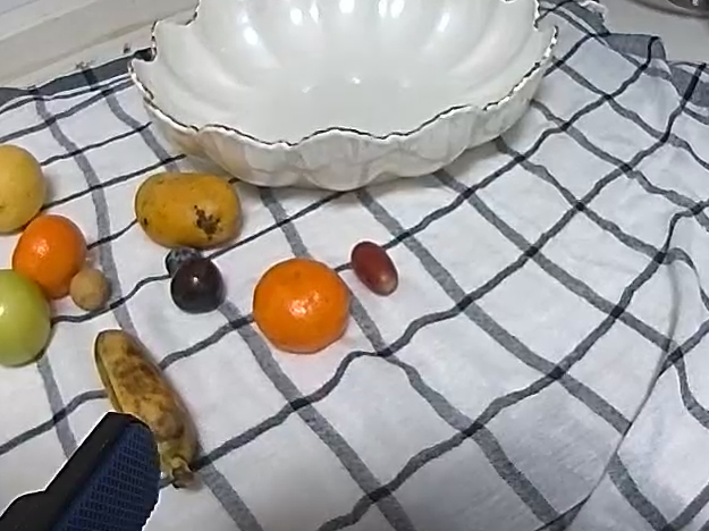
Taking the bowl @ column 344, row 79 as the reference, is the round orange @ column 300, row 300 farther or closer from the camera's point of view?
closer
Using the bowl @ column 344, row 79 as the anchor, which vertical direction in the image is the round orange @ column 300, row 300? Answer up or down.
down
Is the round orange @ column 300, row 300 less than 3 centimeters in width?
no
